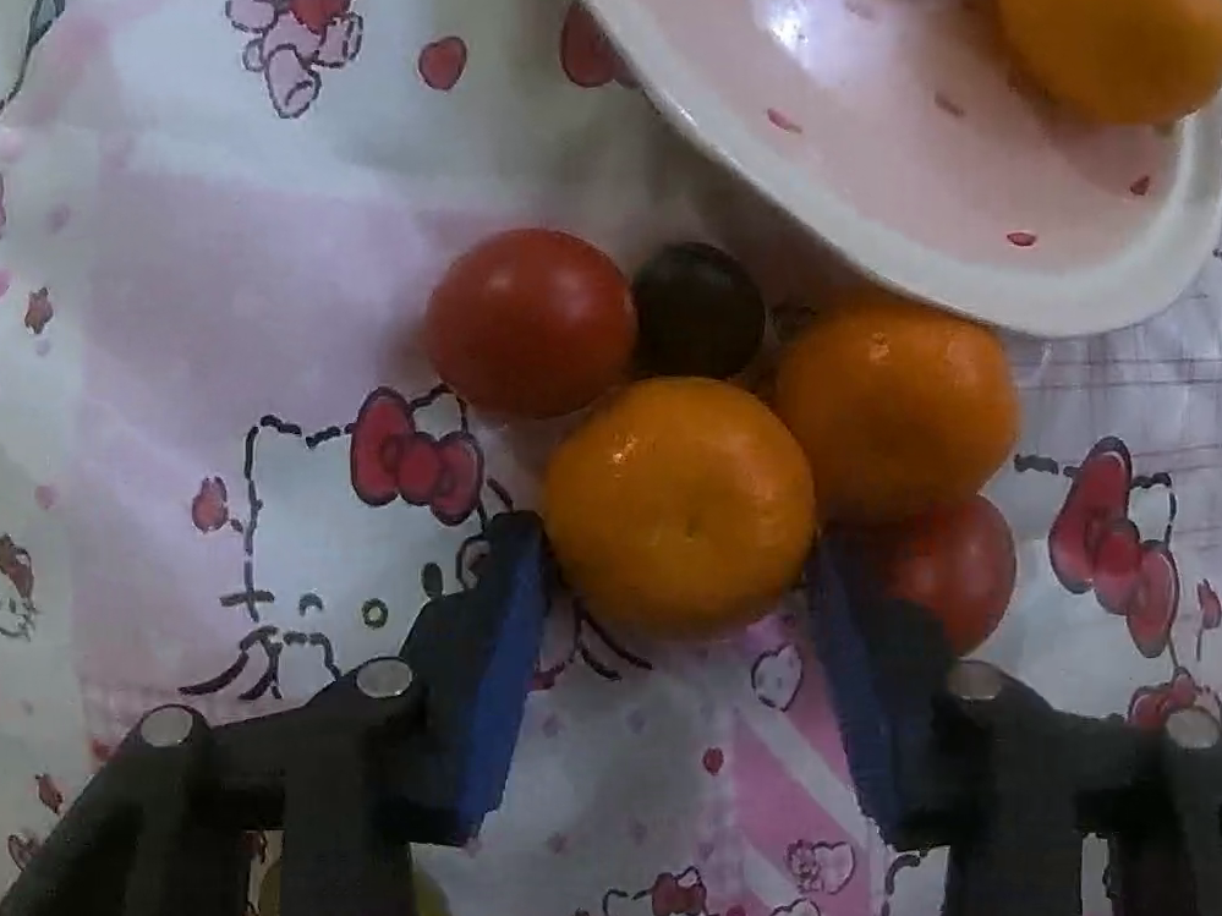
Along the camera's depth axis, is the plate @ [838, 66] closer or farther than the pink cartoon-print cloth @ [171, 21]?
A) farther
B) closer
A)
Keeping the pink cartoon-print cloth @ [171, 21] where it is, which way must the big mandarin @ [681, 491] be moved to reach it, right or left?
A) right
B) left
B)
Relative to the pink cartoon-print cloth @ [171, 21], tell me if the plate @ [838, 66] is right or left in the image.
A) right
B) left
A)
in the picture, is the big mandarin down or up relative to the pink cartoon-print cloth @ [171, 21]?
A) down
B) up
A)
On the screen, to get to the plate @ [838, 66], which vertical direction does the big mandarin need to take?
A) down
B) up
B)
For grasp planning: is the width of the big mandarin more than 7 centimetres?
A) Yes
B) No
B)
